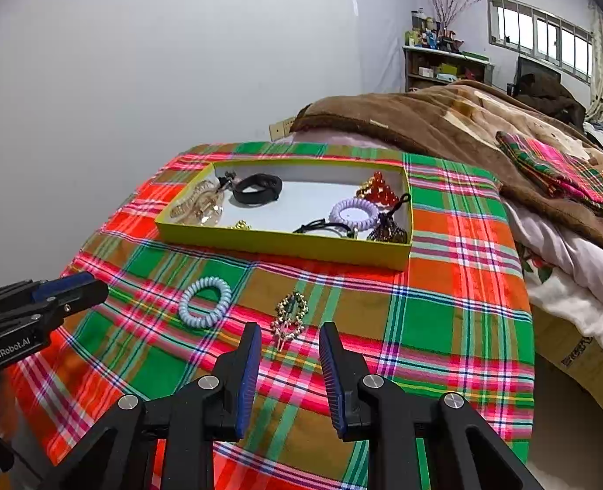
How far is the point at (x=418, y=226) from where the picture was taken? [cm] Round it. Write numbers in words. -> twenty-eight centimetres
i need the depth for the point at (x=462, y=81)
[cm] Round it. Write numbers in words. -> one hundred nineteen centimetres
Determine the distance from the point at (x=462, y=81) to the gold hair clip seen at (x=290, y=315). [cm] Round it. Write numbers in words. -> one hundred seventy-five centimetres
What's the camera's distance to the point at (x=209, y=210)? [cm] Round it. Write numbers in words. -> thirty-one centimetres
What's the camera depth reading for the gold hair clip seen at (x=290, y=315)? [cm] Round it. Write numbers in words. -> twenty-one centimetres
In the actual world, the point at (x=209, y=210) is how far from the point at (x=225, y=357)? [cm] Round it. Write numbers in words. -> twenty-four centimetres
